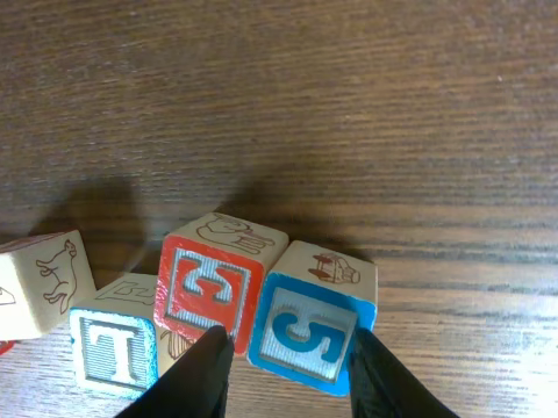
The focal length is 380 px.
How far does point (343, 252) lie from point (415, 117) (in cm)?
4.8

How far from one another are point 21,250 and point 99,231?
28 mm

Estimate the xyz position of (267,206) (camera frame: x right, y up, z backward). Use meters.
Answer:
(-0.004, 0.001, -0.129)

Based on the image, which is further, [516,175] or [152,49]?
[152,49]

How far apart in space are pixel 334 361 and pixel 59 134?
0.421ft

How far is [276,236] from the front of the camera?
0.400 ft

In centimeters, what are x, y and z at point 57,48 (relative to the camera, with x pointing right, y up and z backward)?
(-8.1, 5.9, -13.8)

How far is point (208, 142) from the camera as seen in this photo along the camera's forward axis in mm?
130

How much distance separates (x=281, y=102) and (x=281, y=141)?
0.012 metres

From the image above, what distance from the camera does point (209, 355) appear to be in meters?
0.077

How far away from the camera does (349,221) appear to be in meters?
0.124

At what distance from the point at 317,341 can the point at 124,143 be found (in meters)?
0.097

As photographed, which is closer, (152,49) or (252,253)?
(252,253)

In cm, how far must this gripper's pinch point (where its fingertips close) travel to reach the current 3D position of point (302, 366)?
1.2

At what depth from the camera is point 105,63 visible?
0.442ft

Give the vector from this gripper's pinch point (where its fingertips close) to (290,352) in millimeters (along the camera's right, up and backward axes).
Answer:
(1, -4, -7)

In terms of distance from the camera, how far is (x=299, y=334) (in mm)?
101

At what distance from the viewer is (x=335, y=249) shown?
0.414 ft

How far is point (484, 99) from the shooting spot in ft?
0.351

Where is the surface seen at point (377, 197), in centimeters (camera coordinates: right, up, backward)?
(3.1, 0.4, -12.0)

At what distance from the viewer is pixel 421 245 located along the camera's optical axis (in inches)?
4.69

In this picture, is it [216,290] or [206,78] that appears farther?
[206,78]

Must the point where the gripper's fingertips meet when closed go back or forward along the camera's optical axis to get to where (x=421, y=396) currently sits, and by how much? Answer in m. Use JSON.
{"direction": "back", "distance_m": 0.035}

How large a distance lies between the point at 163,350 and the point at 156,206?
5.1cm

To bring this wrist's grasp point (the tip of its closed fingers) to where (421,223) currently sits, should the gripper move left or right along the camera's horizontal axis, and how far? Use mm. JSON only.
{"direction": "right", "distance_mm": 43}
